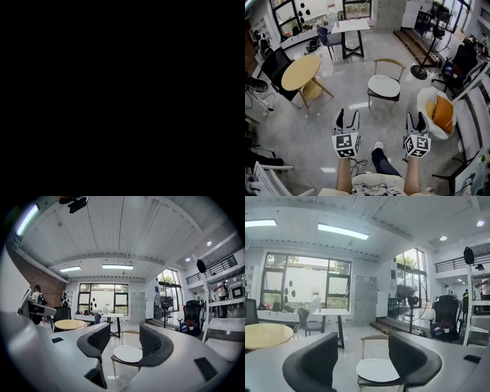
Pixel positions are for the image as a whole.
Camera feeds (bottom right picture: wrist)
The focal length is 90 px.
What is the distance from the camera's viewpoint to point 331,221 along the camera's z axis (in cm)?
183.5

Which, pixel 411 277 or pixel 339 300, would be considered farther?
pixel 411 277

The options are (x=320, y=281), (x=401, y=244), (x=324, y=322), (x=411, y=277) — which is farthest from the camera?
(x=411, y=277)

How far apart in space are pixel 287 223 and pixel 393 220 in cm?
282.5

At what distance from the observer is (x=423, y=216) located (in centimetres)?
155.7

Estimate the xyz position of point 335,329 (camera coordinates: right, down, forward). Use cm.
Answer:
(-103.4, 116.8, 287.9)

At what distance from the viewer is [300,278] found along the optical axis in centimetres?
307.5

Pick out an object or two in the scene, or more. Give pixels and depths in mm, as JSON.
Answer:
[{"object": "cushion", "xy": [376, 370], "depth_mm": 746}]

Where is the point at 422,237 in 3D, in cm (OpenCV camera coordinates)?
(163.9, -163.6, 218.3)

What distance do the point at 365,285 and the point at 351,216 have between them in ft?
7.688

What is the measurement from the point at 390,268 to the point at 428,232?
9.125 feet

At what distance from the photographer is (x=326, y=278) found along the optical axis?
354.5cm

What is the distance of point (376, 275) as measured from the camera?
14.118 ft

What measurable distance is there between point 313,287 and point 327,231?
187.1 centimetres

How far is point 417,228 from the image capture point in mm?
2025

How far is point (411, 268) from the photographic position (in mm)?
6029

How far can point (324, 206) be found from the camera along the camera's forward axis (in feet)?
4.251

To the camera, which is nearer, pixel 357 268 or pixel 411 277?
pixel 357 268
